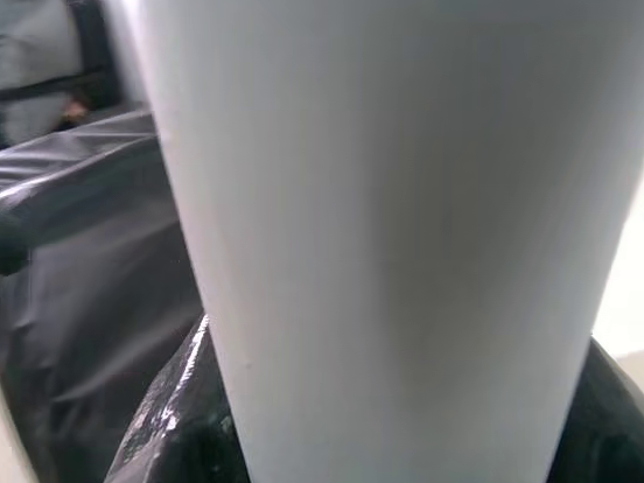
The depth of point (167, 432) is 0.057 meters.
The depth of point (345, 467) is 0.056 meters.
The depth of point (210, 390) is 0.060 meters.
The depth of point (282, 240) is 0.051 meters.
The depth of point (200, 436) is 0.057 meters.
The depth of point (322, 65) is 0.043 meters.
